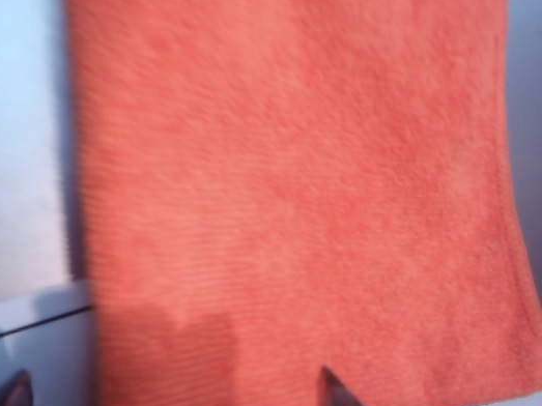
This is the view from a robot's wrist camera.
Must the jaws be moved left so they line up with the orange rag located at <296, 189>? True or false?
False.
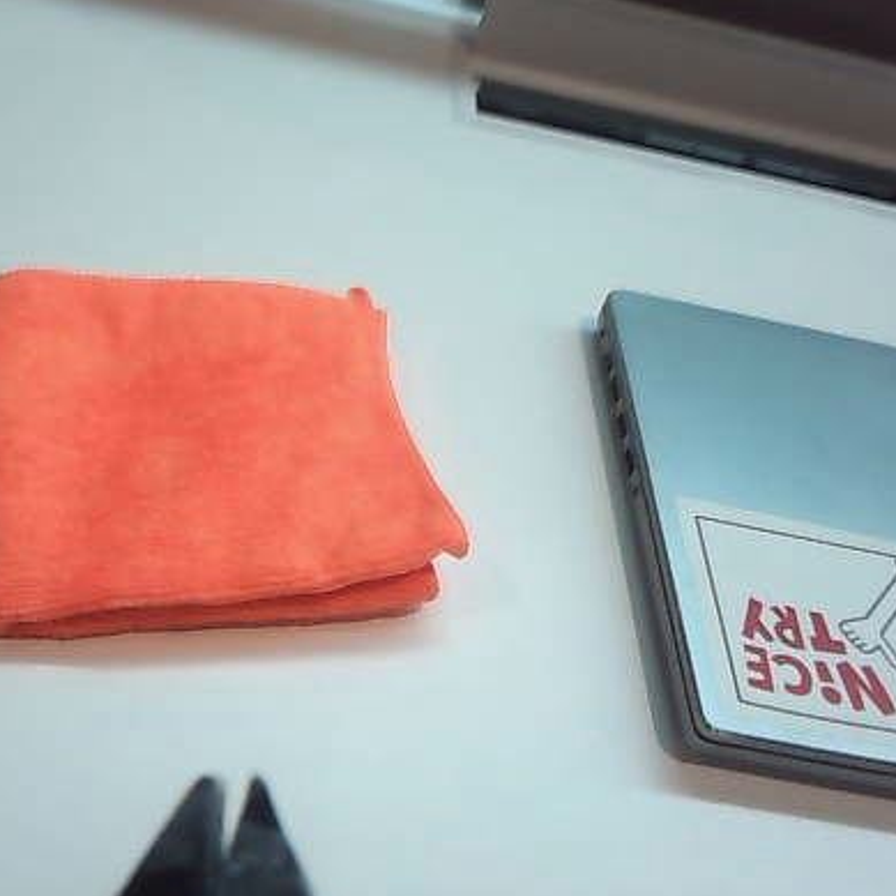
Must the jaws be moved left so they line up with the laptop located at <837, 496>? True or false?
False.
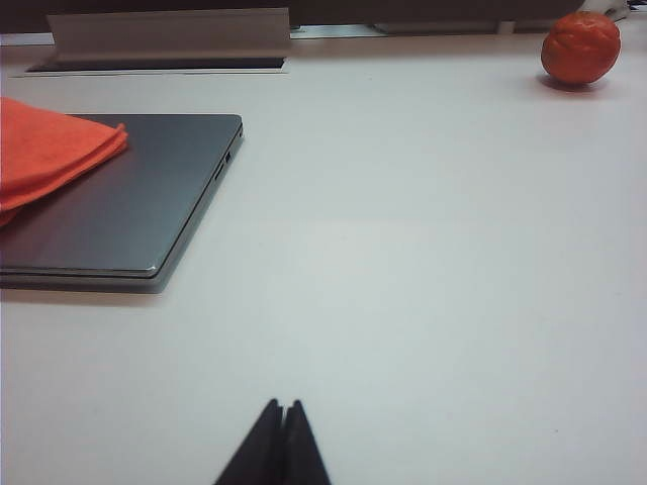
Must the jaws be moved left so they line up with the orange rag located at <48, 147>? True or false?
True.
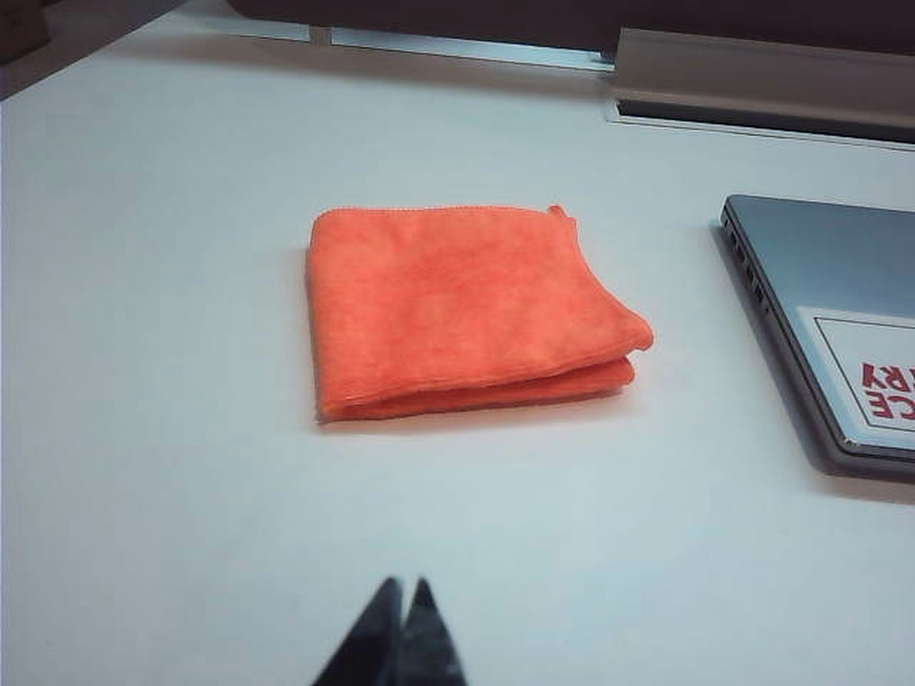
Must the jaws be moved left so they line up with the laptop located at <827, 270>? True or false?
False.
